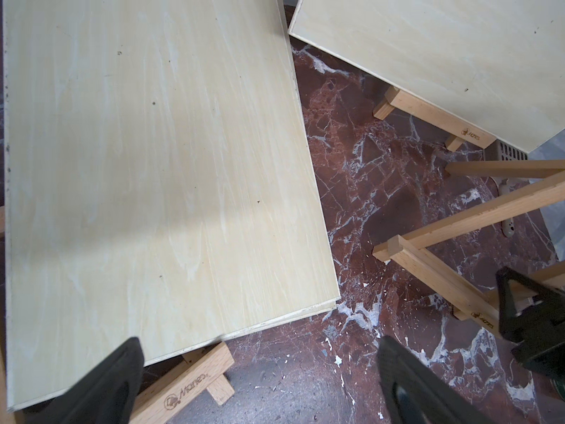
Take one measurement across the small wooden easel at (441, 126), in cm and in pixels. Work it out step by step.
True span ≈ 18.7 cm
Endpoints: (381, 100), (486, 146)
Span in the image = √((486 − 381)² + (146 − 100)²) = 115 px
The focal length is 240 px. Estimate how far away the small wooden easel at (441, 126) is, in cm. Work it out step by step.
Depth = focal length × true span / span in the image = 240 × 18.7 / 115 = 39.0 cm
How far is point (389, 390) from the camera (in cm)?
8.6
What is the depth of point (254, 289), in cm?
24.7
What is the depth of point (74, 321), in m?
0.18
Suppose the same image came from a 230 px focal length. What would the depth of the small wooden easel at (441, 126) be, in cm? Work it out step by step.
Depth = focal length × true span / span in the image = 230 × 18.7 / 115 = 37.4 cm
